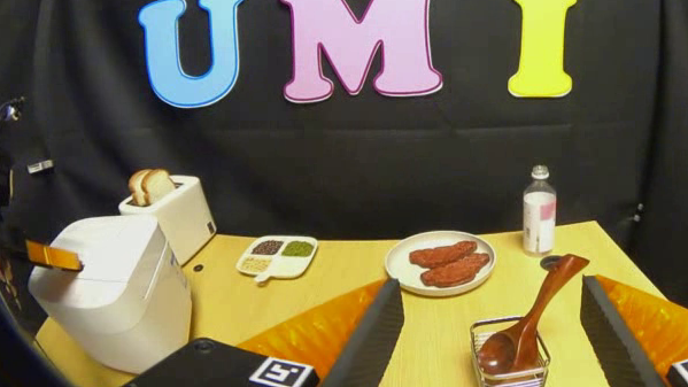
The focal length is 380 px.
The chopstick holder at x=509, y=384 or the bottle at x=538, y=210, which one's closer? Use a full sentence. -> Looking at the bottle at x=538, y=210 and the chopstick holder at x=509, y=384, the camera sits closer to the chopstick holder.
